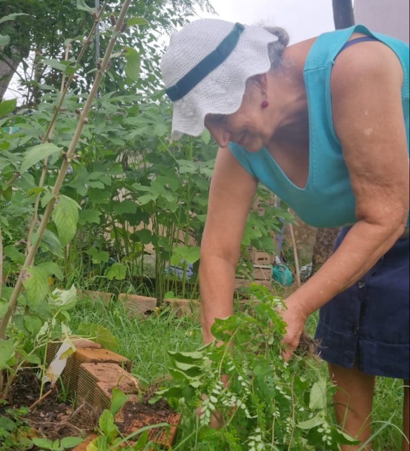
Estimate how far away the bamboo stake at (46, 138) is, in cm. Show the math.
Edge pixels: (69, 43), (25, 253)
True size: about 38.8 cm
Size in pixels = sqrt((69 - 25)^2 + (253 - 43)^2) = 215 px
Focal length: about 600 px
Distance = focal length * true size / size in pixels = 600 * 38.8 / 215 = 108.3 cm
